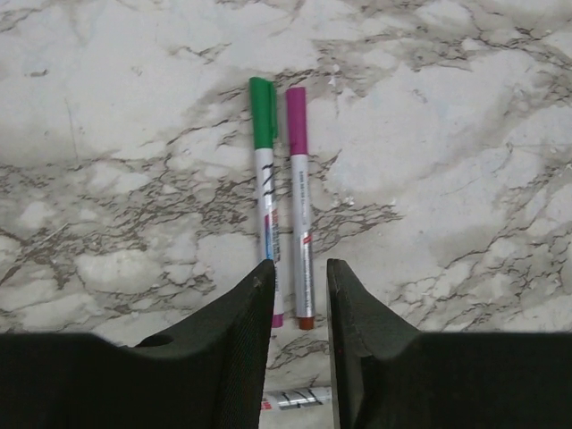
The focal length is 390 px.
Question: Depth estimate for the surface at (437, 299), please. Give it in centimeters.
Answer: roughly 24.5 centimeters

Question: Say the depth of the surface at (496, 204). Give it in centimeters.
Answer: roughly 26.0 centimeters

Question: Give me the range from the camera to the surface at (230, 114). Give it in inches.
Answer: roughly 8.9 inches

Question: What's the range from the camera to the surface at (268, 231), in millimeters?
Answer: roughly 219 millimeters

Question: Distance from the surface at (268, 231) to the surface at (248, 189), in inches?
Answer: roughly 1.1 inches

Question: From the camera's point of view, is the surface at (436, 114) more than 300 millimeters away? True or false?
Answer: false

